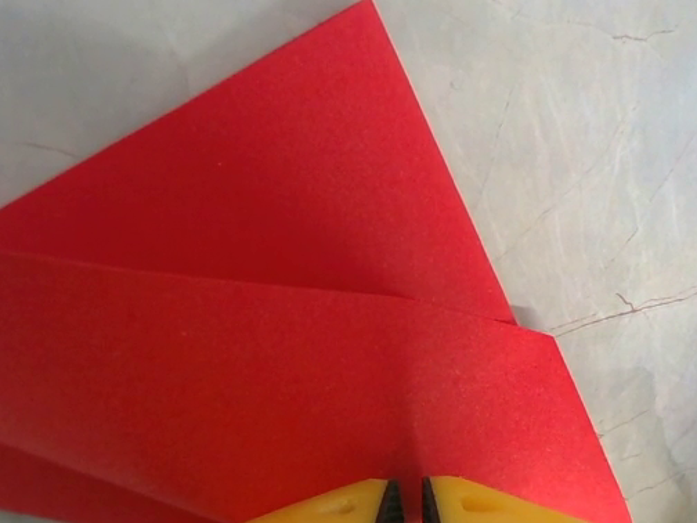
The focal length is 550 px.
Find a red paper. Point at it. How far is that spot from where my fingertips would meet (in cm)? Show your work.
Where the fingertips would meet: pixel (406, 503), depth ≈ 9.3 cm
Red paper: pixel (130, 375), depth ≈ 6.4 cm
Ahead = object depth − fingertip depth = 6.4 − 9.3 = -2.9 cm
Right of the fingertips ≈ -3.3 cm
Down from the fingertips ≈ -2.6 cm
Straight-line distance = √(ahead² + right² + down²) = √((-2.9)² + (-3.3)² + (-2.6)²) = 5.1 cm
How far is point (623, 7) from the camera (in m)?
0.093
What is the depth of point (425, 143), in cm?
7.7
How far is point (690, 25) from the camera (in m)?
0.104
